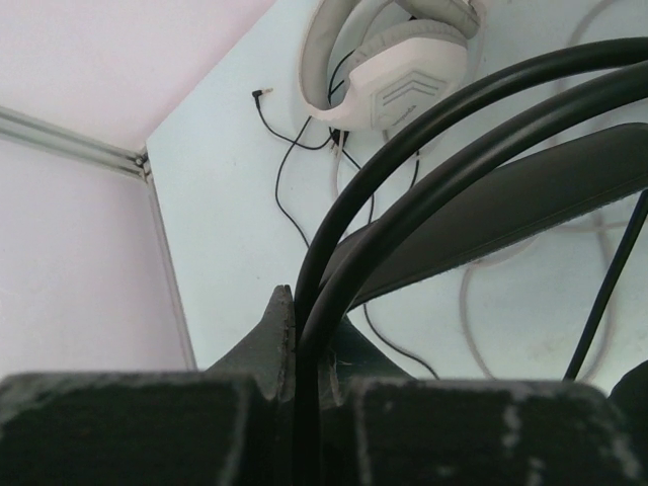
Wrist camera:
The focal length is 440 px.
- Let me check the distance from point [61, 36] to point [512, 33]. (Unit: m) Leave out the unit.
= 0.529
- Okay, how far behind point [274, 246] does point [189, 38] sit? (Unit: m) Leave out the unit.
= 0.080
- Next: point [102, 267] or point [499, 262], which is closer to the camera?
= point [499, 262]
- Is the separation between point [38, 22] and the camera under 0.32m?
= no
